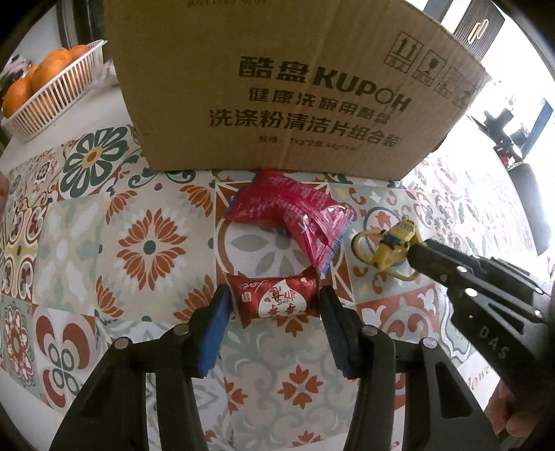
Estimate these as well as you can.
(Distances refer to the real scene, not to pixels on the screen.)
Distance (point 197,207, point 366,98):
13.3 centimetres
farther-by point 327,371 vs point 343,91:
2.3 centimetres
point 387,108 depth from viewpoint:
10.2 centimetres
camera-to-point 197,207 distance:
14.5 centimetres
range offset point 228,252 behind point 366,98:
4.0 centimetres
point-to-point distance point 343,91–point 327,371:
17.0 centimetres
